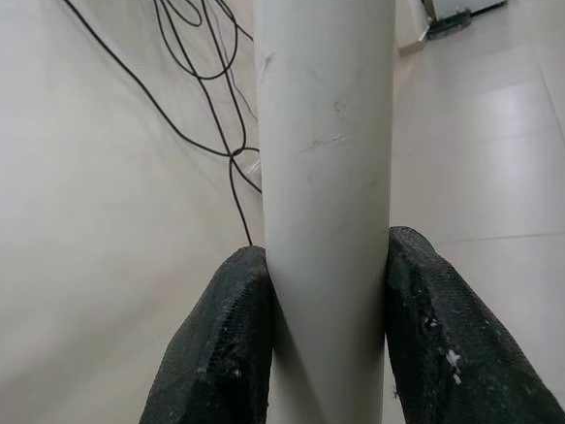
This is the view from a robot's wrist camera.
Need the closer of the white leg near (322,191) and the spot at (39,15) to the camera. The white leg near (322,191).
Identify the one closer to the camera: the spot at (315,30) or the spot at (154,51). The spot at (315,30).
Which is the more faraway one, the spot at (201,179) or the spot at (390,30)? The spot at (201,179).
